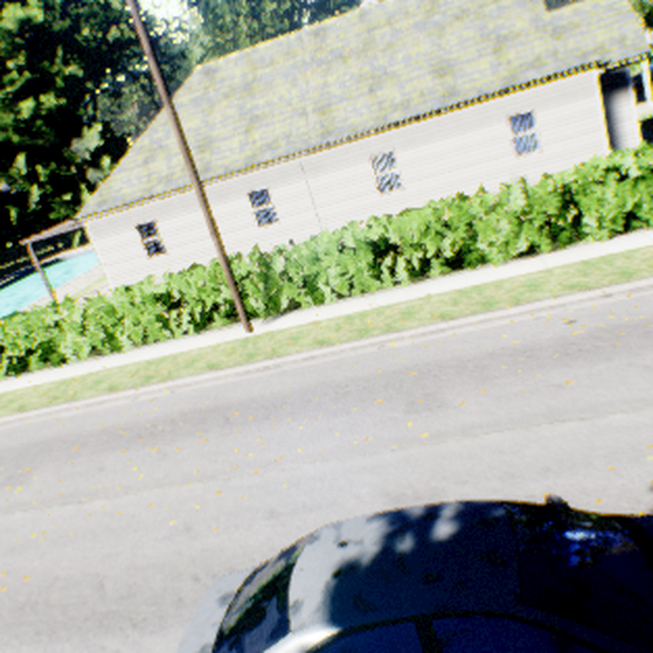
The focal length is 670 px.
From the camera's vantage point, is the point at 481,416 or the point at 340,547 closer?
the point at 340,547

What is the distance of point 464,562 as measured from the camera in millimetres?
4700

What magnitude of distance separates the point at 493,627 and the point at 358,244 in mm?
12769

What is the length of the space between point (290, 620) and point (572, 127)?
22.5 metres

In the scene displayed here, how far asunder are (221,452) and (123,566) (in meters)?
2.77

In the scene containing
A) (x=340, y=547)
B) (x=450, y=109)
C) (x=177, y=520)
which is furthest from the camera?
(x=450, y=109)

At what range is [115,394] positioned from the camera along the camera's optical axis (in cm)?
1548

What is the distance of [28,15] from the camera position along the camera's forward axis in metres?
48.9

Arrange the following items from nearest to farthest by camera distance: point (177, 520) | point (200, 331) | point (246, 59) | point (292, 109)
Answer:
point (177, 520), point (200, 331), point (292, 109), point (246, 59)

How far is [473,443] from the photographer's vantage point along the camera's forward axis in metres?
9.23

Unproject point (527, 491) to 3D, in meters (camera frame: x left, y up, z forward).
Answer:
(-2.37, -1.96, 7.92)

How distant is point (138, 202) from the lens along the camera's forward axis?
26734mm

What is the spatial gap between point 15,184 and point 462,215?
45.1 m

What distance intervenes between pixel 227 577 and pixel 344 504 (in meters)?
2.84

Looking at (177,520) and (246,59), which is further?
(246,59)

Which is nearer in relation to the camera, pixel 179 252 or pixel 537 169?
pixel 537 169

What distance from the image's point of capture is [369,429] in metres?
10.5

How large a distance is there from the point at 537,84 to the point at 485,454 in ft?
57.8

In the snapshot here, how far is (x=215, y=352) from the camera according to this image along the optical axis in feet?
53.2

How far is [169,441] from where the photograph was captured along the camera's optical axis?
1228cm

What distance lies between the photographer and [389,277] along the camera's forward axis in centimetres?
1679

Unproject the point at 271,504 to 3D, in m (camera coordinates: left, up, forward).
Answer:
(0.78, -2.49, 9.28)

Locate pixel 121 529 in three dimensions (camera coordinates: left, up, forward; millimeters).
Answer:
(3055, -3020, 9830)
